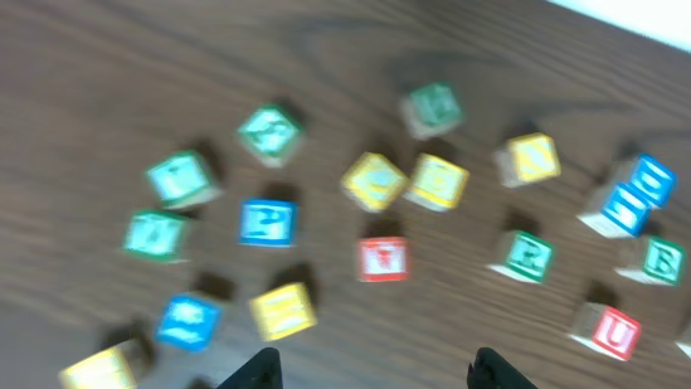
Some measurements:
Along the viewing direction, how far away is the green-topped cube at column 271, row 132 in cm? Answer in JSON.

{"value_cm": 27.9}

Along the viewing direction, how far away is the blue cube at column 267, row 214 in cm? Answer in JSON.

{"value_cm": 27.4}

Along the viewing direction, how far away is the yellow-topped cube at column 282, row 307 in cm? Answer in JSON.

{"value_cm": 27.1}

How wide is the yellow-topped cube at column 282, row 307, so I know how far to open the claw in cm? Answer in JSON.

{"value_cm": 3.6}

